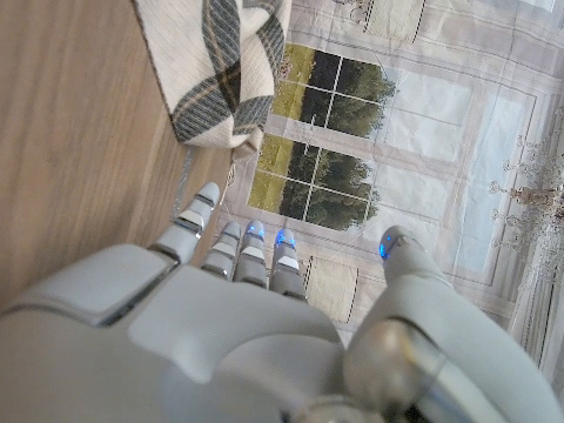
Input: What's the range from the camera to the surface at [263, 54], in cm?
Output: 33.5
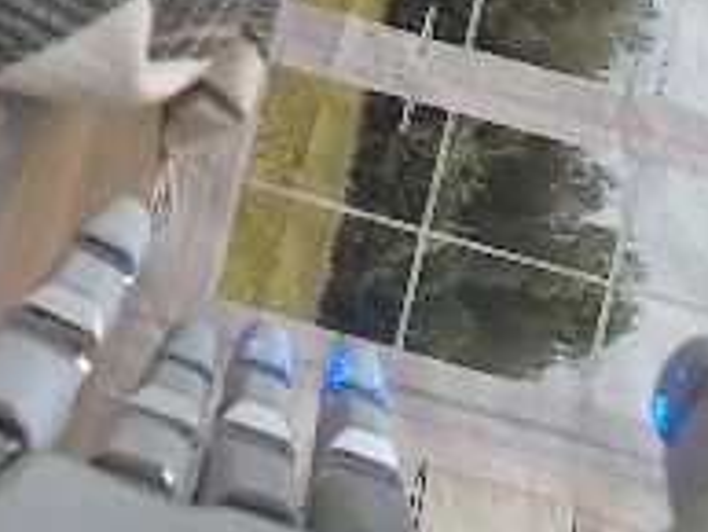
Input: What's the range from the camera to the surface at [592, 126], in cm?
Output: 55.9
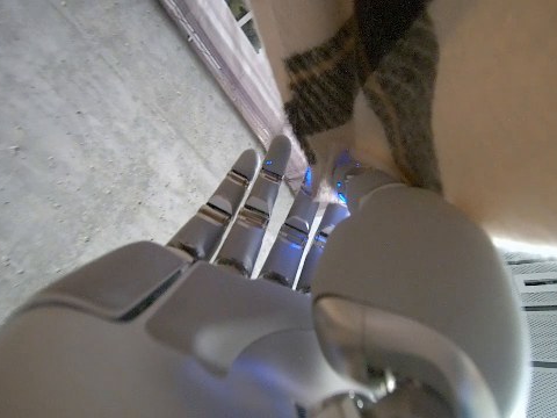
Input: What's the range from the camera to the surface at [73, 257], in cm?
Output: 41.7
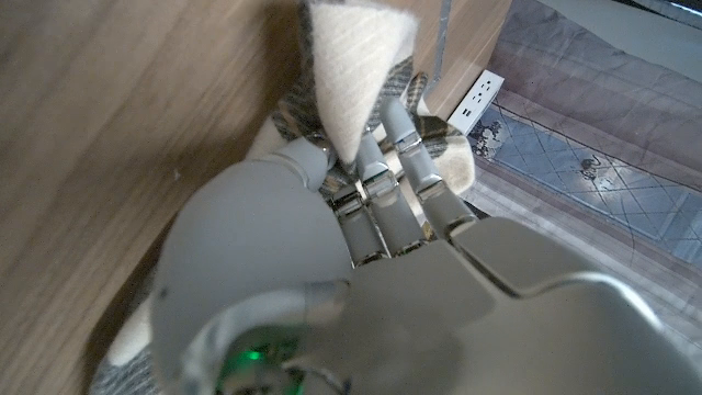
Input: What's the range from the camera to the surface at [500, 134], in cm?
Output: 56.7
